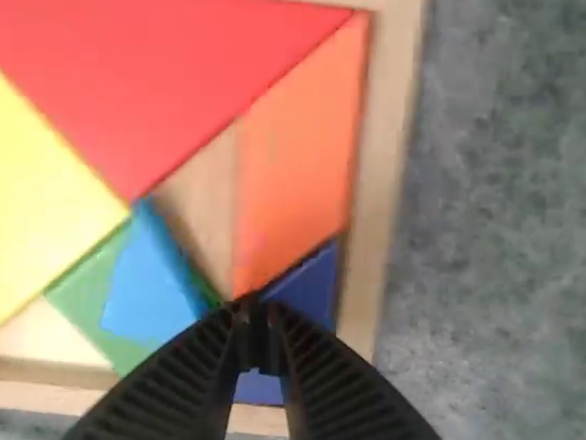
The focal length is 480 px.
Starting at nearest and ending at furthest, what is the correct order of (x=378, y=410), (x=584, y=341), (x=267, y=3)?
(x=378, y=410), (x=267, y=3), (x=584, y=341)

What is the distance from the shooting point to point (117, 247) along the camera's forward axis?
122 mm

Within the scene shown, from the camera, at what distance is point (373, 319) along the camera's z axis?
13.2cm

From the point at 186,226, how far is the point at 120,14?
0.053m

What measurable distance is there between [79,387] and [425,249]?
4.12 inches

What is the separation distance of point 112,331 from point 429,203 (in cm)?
9.1

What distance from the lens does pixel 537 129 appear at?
0.125m

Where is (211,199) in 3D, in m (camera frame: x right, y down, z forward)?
(-0.021, -0.005, 0.124)

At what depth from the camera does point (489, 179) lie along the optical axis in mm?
128

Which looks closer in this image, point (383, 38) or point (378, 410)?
point (378, 410)

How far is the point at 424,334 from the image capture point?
0.459 ft

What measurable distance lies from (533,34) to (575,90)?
0.018m

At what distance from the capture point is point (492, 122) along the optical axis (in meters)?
0.124

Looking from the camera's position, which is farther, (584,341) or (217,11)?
(584,341)

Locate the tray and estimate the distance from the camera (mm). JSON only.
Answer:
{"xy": [397, 137], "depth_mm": 119}

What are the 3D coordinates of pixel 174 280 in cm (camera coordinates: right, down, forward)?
(-3.0, 1.5, 12.3)

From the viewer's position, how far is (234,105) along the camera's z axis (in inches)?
4.58

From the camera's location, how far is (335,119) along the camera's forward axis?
0.117 meters
